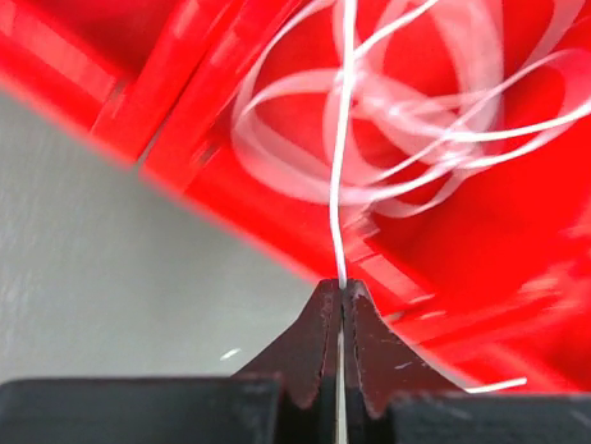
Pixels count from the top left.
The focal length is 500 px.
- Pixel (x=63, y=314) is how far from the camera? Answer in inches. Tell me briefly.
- In camera coordinates, pixel (x=63, y=314) has a depth of 7.8 inches.
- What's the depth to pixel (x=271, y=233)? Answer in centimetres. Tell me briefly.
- The range from the camera to pixel (x=271, y=233) is 16.7 centimetres.
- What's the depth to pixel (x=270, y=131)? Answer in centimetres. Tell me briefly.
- Relative to the camera, pixel (x=270, y=131) sits at a depth of 19.9 centimetres.
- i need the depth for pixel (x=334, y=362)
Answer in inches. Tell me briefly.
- From the viewpoint of this photo, pixel (x=334, y=362) is 3.4 inches away.
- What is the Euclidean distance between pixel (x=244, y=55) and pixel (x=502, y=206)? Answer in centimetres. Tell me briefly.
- In the real scene, pixel (x=244, y=55) and pixel (x=502, y=206) are separated by 10.8 centimetres, point to point.
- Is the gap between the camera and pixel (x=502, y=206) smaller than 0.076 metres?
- No
